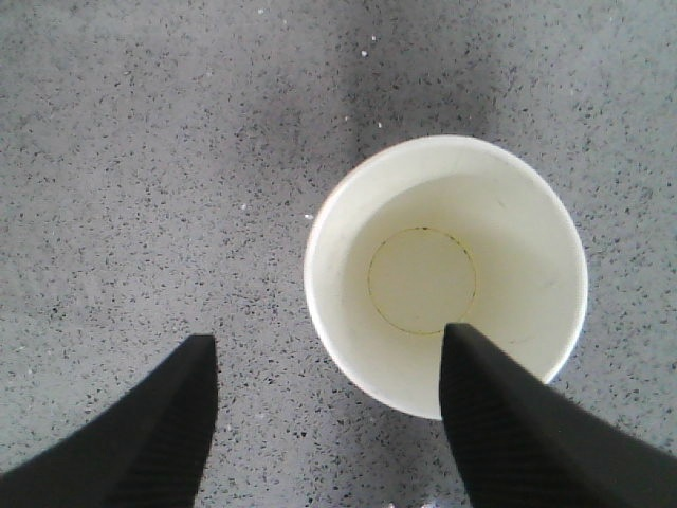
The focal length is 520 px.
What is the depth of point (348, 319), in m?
0.204
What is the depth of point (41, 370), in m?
0.316
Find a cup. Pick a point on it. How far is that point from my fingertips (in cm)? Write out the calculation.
Where the fingertips would meet: pixel (327, 360), depth ≈ 12.0 cm
Cup: pixel (442, 232), depth ≈ 29.1 cm
Ahead = object depth - fingertip depth = 29.1 - 12.0 = 17.1 cm
Right of the fingertips ≈ 6.5 cm
Down from the fingertips ≈ -2.9 cm
Distance = sqrt(ahead^2 + right^2 + down^2) = sqrt(17.1^2 + 6.5^2 + (-2.9)^2) = 18.5 cm
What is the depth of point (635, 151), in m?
0.284
